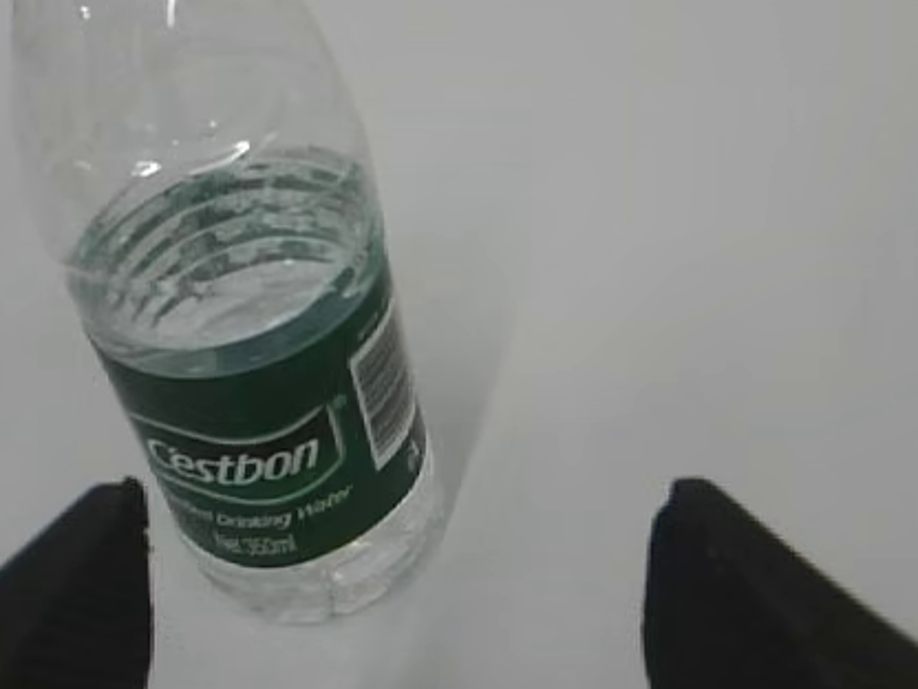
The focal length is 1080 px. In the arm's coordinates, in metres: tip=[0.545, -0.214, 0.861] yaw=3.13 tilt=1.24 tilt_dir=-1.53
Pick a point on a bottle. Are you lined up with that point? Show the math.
Bottle: pixel (241, 314)
Going straight down, the gripper lands: below the picture
Gap right in the picture: about -0.027 m
Gap up in the picture: about 0.059 m
Picture right, in the arm's axes = (cos(yaw), sin(yaw)) = (cos(3.13), sin(3.13)) = (-1.000, 0.012)
Picture up, in the arm's axes = (-sin(yaw), cos(yaw)) = (-0.012, -1.000)
Move = gap right * picture right + gap up * picture up = -0.027 * (-1.000, 0.012) + 0.059 * (-0.012, -1.000) = (0.026, -0.059) m
Target = tip + move = (0.545, -0.214) + (0.026, -0.059) = (0.571, -0.273) m
Distance to move = sqrt(0.026^2 + (-0.059)^2) = 0.064 m
Lined up (within 0.02 m)? 0.064 >= 0.02, so no
